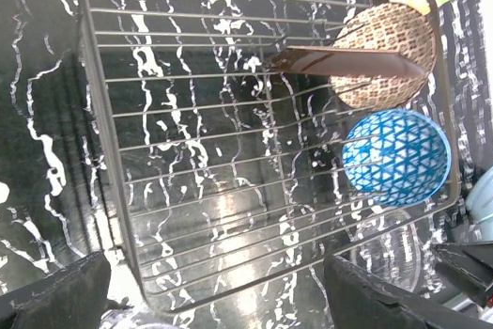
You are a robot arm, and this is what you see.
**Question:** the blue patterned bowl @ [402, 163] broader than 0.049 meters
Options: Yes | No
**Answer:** Yes

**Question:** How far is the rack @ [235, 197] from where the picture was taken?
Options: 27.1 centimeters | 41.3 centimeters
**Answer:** 41.3 centimeters

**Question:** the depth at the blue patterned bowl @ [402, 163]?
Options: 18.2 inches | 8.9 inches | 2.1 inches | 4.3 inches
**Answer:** 18.2 inches

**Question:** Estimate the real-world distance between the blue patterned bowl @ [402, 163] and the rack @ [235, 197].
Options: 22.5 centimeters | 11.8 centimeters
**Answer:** 22.5 centimeters

